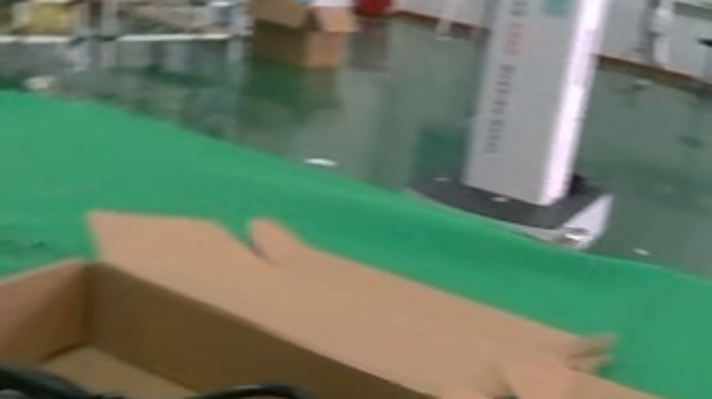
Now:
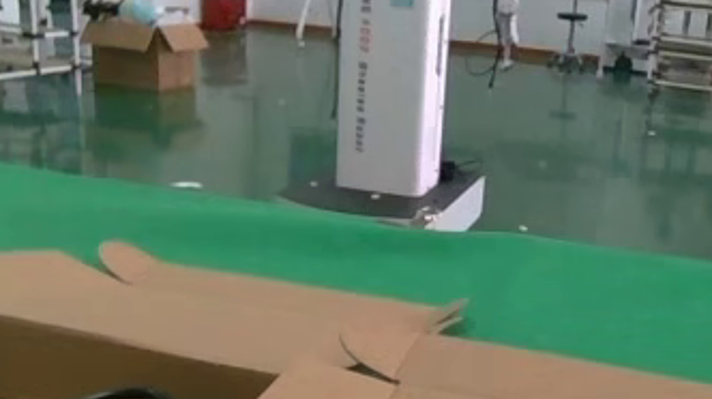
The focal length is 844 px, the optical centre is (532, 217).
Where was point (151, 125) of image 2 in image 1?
[292, 100]
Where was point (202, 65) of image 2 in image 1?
[348, 48]
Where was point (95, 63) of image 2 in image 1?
[254, 34]
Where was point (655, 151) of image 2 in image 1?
out of view
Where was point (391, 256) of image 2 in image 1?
[533, 273]
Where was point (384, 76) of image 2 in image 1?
[525, 81]
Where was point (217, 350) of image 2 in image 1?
[364, 356]
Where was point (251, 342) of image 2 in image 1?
[397, 350]
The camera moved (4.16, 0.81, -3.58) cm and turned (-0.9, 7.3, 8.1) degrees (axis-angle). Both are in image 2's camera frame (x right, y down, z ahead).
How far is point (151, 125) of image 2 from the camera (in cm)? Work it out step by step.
In image 1: (292, 100)
Lens distortion: small
Corrected for the turn = (292, 100) rotated by (0.9, -7.3, -8.1) degrees = (154, 125)
Parallax in x = 154 - 151 = 3 px, too small to triangulate
Estimated depth: about 430.2 cm
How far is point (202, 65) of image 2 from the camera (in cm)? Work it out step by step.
In image 1: (348, 48)
Lens distortion: small
Corrected for the turn = (348, 48) rotated by (0.9, -7.3, -8.1) degrees = (207, 64)
Parallax in x = 207 - 202 = 5 px, too small to triangulate
Estimated depth: about 573.8 cm
